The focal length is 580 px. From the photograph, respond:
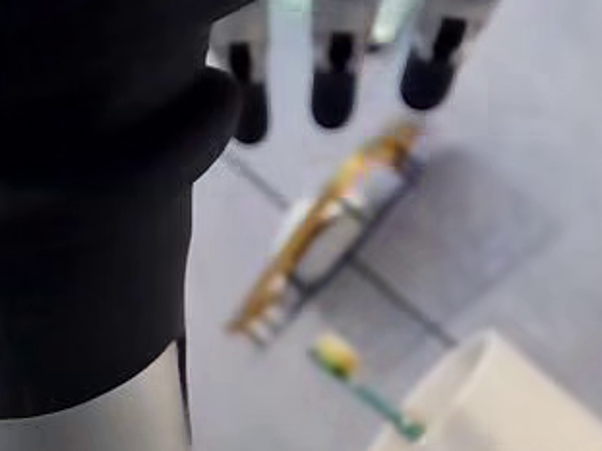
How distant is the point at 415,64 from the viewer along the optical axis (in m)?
0.167

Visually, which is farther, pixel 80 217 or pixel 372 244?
pixel 372 244

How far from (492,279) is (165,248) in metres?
0.574

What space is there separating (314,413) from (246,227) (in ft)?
0.984

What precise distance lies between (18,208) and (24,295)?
1.4 centimetres

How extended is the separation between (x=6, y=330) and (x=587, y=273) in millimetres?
566

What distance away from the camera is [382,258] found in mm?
677

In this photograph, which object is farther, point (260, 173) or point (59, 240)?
point (260, 173)

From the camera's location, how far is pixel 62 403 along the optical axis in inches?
3.23

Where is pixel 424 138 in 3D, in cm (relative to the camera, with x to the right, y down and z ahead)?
(12.3, -8.7, 57.9)

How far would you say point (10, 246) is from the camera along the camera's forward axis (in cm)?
6.2

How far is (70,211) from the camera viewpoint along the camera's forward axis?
0.062 m

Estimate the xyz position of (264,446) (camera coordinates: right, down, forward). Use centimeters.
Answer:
(-6.2, 36.4, 99.6)

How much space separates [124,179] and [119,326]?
2.5cm

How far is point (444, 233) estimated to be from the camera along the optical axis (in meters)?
0.615

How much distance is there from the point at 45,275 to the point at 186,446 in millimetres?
55

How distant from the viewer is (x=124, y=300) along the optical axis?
7.8 centimetres

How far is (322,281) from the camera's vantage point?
62.1 centimetres

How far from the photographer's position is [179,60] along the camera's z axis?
6.5cm

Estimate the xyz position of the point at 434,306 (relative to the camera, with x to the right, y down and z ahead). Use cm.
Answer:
(14.9, 9.0, 66.8)

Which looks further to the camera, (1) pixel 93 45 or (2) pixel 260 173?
(2) pixel 260 173
